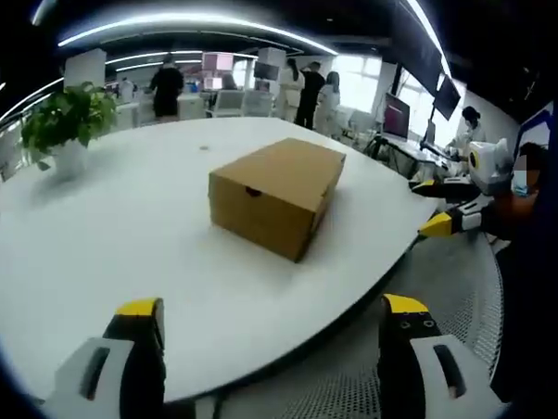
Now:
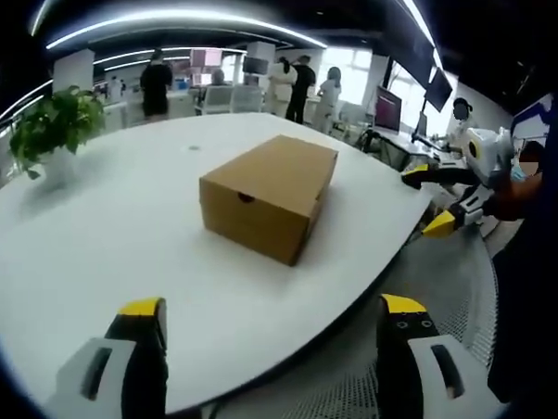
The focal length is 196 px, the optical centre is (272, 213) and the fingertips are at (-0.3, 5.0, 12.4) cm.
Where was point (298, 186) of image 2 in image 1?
[304, 183]
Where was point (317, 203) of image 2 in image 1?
[323, 200]
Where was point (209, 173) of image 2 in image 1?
[219, 169]
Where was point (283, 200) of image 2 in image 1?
[289, 195]
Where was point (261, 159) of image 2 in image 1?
[270, 158]
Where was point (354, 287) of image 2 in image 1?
[357, 287]
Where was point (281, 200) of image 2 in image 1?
[287, 195]
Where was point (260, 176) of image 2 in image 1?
[269, 173]
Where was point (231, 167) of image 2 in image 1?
[240, 164]
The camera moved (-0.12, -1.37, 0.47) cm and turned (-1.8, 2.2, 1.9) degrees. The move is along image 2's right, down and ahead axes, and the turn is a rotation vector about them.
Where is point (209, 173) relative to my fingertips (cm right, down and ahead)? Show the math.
Match in image 1: (219, 169)
Lens distortion: small
Without the rotation = (219, 169) rotated by (1.8, -2.2, -1.9) degrees = (209, 164)
Disparity in y = 164 - 173 = -9 px, too small to triangulate
Depth by eye ≈ 26.2 cm
Right of the camera ≈ -8.8 cm
Down from the camera ≈ -5.6 cm
Offset = (right, down, depth) - fingertips = (-8.8, -5.6, 26.2) - (-0.3, 5.0, 12.4) = (-8.5, -10.6, 13.8) cm
Between the fingers? no
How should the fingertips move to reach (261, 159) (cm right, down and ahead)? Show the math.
Match in image 1: (270, 158)
Lens distortion: small
Without the rotation = (270, 158) rotated by (1.8, -2.2, -1.9) degrees = (260, 151)
Disparity in y = 151 - 159 = -8 px, too small to triangulate
Depth by eye ≈ 32.4 cm
Right of the camera ≈ -1.8 cm
Down from the camera ≈ -9.1 cm
Offset = (right, down, depth) - fingertips = (-1.8, -9.1, 32.4) - (-0.3, 5.0, 12.4) = (-1.5, -14.1, 20.0) cm
Between the fingers? no
